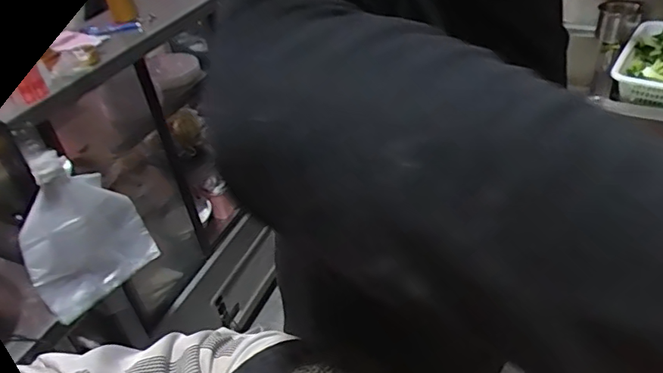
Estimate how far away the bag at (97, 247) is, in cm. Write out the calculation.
Edge pixels: (30, 159), (123, 282)
True span ≈ 34.6 cm
Apparent span = √((123 - 30)² + (282 - 159)²) = 154 px
Focal length ≈ 510 px
Depth = focal length · true span / apparent span = 510 · 34.6 / 154 = 114.6 cm
